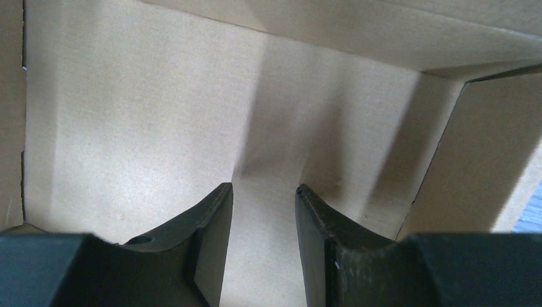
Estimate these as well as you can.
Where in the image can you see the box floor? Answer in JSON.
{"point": [128, 128]}
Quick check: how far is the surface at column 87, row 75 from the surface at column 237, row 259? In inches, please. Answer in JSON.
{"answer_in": 5.7}
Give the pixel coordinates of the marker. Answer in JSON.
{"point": null}
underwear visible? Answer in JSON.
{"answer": false}
